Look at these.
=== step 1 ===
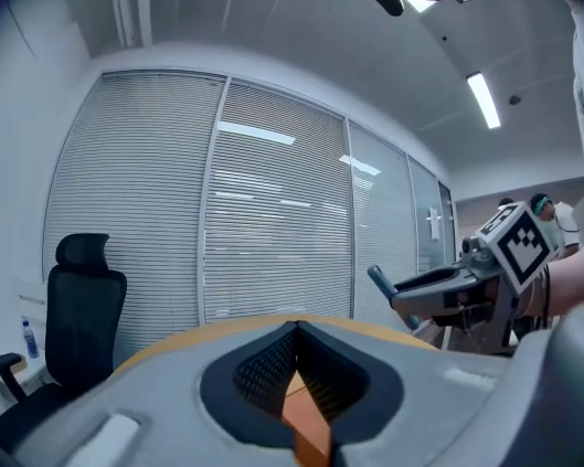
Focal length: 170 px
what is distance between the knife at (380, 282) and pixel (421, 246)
2.19 m
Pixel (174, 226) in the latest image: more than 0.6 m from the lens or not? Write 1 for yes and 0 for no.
1
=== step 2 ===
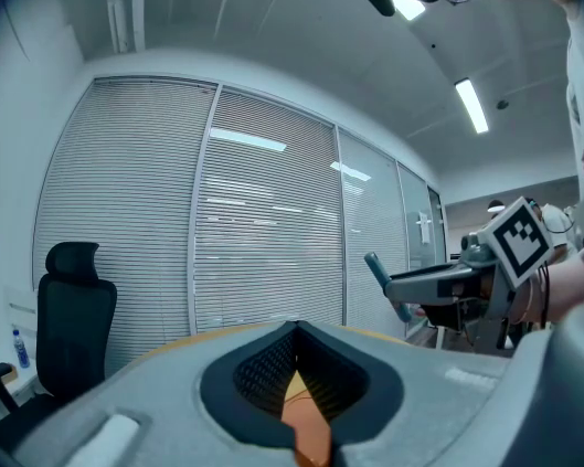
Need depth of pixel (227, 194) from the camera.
0.97 m
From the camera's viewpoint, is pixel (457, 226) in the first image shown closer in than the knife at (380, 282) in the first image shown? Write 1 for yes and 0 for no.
0
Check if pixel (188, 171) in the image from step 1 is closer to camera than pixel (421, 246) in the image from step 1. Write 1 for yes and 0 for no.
1
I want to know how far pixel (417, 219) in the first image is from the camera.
1.80 m
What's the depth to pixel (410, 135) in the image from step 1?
2.04 m
